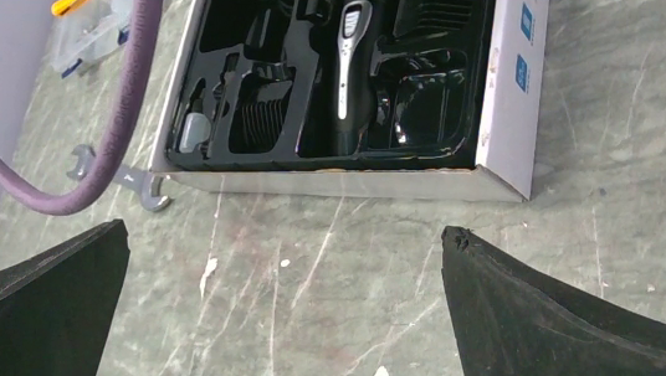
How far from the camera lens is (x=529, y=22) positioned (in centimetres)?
28.5

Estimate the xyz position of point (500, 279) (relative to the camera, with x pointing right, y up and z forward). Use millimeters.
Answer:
(32, -18, 106)

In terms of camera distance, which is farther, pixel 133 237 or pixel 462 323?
pixel 133 237

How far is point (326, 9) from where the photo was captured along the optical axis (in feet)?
1.165

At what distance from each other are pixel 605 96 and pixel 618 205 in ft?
0.189

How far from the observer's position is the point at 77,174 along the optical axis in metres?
0.608

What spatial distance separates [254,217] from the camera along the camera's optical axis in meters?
0.415

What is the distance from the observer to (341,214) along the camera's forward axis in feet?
1.193

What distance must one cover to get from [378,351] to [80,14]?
0.590 meters

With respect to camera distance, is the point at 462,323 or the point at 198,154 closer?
the point at 462,323

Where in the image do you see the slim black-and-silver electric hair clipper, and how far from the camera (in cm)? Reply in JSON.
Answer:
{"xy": [348, 58], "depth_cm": 32.5}

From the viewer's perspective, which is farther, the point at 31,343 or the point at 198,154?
the point at 198,154

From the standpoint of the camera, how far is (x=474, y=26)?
10.74 inches

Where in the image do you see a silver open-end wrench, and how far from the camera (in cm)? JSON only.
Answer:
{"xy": [150, 191], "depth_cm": 50.4}

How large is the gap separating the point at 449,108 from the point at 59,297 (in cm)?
21.1

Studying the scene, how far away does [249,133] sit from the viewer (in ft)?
1.226

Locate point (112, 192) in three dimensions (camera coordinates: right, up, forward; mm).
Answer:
(-235, -5, 558)

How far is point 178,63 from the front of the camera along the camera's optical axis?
0.426 m

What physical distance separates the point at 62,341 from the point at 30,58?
2.871 feet
